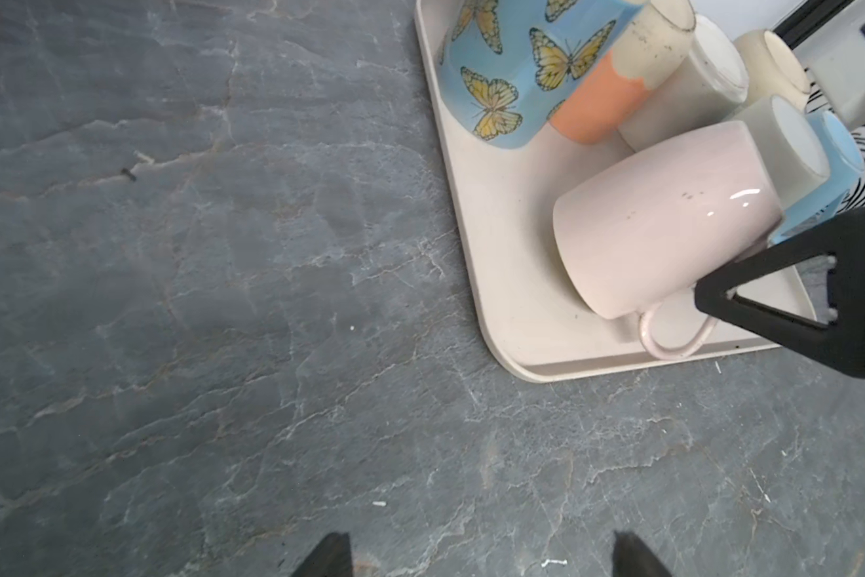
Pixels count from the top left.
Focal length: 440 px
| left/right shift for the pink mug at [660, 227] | 9.4 centimeters to the right |
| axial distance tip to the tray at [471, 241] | 16.7 centimeters |
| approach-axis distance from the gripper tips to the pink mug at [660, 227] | 15.4 centimeters |
